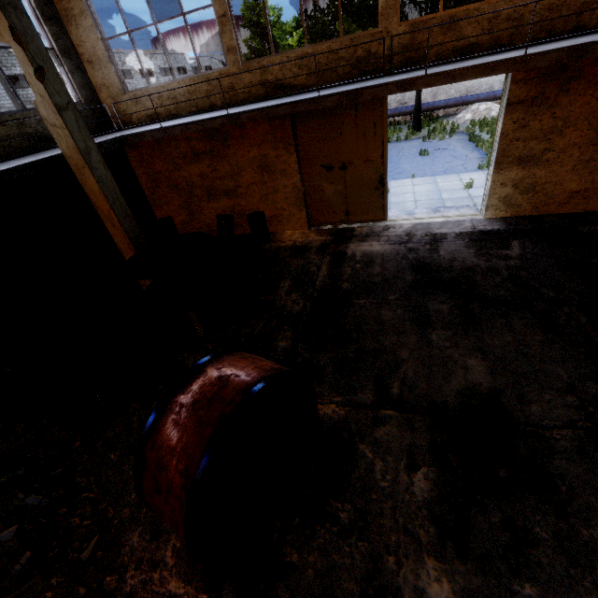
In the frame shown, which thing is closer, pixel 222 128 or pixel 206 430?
pixel 206 430

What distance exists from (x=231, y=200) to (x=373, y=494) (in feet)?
32.5

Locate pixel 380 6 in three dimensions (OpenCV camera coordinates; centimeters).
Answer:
(190, -682, 696)

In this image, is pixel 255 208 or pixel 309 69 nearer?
pixel 309 69

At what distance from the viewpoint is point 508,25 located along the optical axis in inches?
261

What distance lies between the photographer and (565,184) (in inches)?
322

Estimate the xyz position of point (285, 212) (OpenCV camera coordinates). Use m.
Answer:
(-0.48, -3.08, 10.64)

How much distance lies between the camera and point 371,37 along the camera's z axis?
287 inches

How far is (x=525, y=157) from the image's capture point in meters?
8.02

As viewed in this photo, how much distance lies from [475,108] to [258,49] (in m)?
16.0

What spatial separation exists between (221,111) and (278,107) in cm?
245

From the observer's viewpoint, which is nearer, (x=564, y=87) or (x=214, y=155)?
(x=564, y=87)

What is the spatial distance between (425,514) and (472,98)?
29504mm

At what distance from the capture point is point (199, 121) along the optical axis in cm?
704

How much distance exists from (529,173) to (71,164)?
444 inches

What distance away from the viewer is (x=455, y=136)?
19.4 meters

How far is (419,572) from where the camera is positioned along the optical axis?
3.21m

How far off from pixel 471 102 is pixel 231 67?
77.0 ft

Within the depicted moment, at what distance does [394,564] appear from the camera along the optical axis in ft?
10.8

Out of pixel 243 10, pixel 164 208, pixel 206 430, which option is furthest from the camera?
pixel 243 10

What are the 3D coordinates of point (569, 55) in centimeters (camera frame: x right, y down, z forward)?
(458, -412, 506)

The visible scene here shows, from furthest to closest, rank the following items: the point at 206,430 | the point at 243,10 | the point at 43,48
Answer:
the point at 243,10, the point at 43,48, the point at 206,430

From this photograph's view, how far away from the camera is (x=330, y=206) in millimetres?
10414
